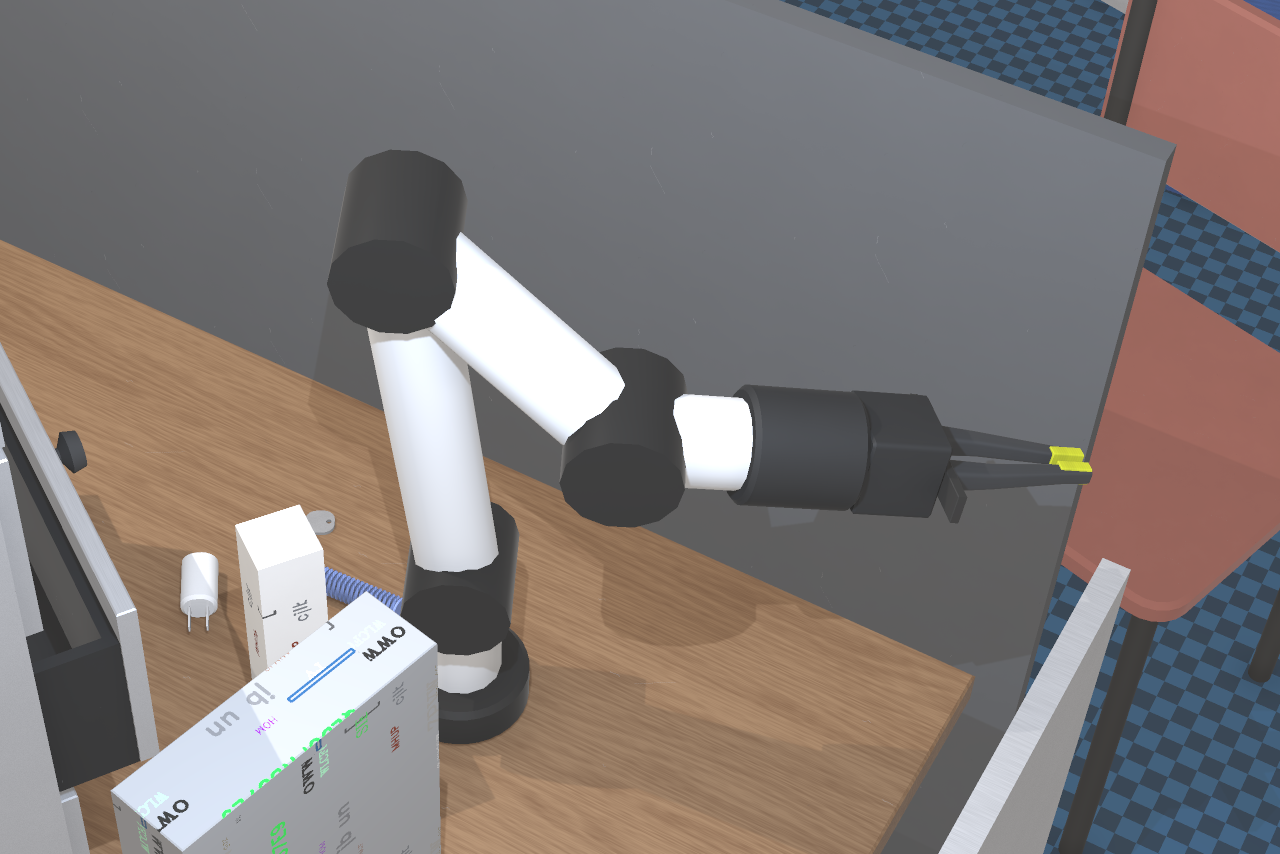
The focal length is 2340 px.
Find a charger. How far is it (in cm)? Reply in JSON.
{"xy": [199, 586], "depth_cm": 167.0}
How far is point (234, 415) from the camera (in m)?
1.82
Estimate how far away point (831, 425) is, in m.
1.38
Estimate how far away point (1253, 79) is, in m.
2.45
